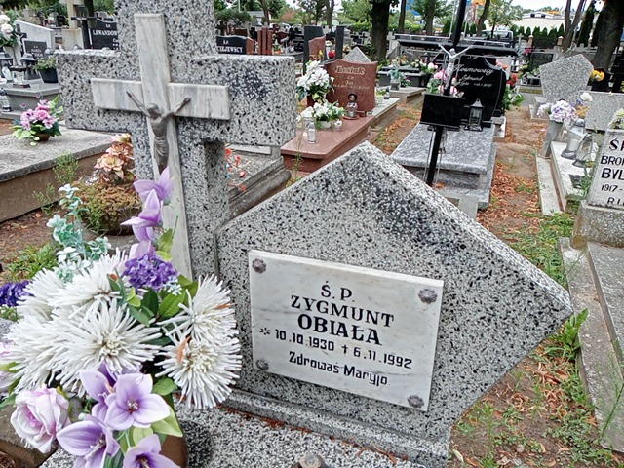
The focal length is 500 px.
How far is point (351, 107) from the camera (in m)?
6.052
